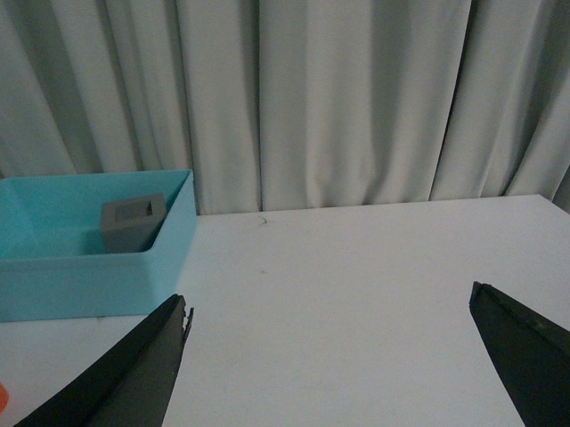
Prompt: From fingertips to the blue box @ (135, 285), what's the distance?
(A) 0.570 m
(B) 0.381 m
(C) 0.852 m
(D) 1.273 m
Response: (B) 0.381 m

